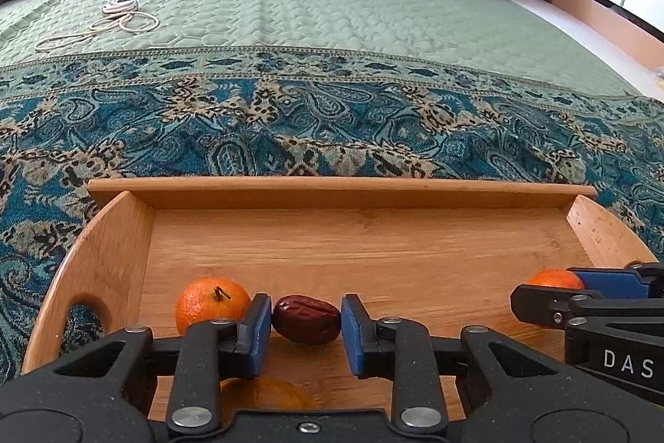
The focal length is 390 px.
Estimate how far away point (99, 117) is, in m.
0.298
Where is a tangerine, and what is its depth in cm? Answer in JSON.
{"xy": [213, 302], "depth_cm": 15.5}
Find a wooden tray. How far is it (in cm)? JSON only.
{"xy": [363, 188], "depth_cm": 23.4}
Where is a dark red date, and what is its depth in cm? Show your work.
Pixel: (306, 319)
Endpoints: (301, 343), (311, 297)
Apparent size = sqrt((311 - 301)^2 + (343 - 297)^2) = 47 px
Physical size ≈ 2.0 cm
Depth = focal length * physical size / apparent size = 390 * 2.0 / 47 = 16.6 cm
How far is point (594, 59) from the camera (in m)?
0.691
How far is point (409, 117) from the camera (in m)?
0.334
